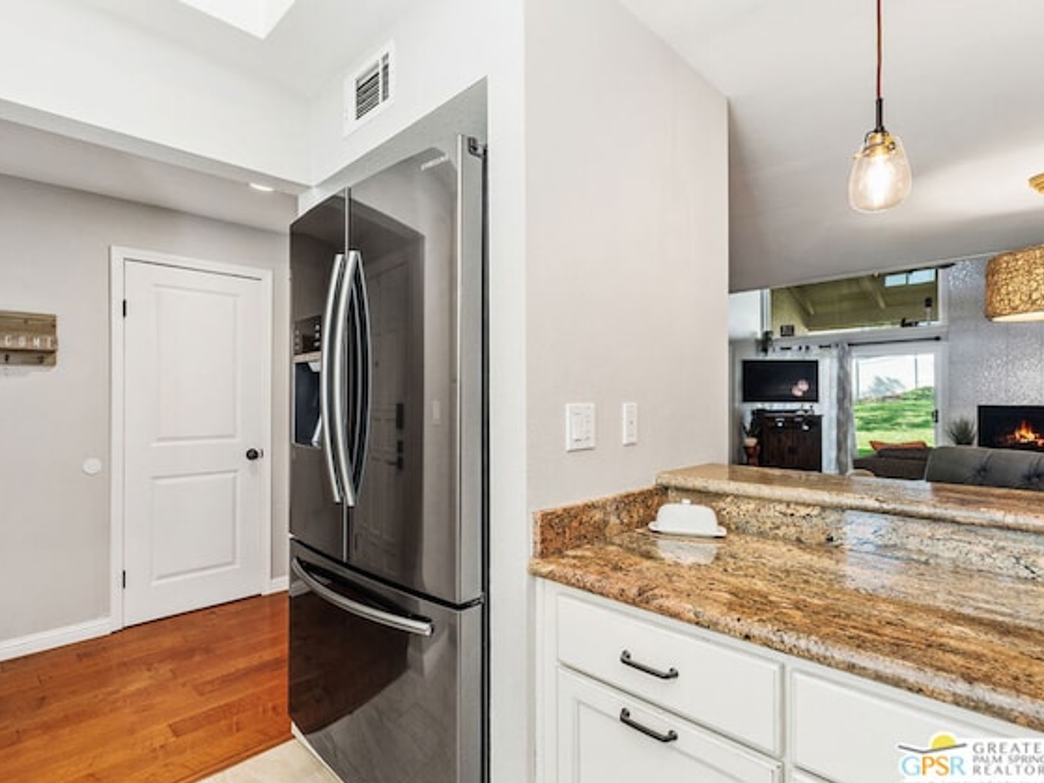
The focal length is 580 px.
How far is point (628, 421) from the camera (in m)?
1.630
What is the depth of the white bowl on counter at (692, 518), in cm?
156.0
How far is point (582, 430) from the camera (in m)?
1.479
